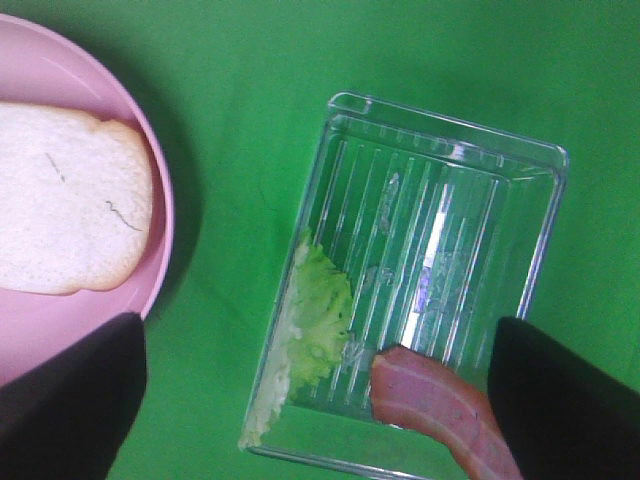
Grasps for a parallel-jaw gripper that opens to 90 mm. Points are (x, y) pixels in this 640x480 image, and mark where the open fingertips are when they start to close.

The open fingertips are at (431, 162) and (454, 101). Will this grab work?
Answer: Yes

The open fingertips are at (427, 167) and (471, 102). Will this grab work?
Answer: Yes

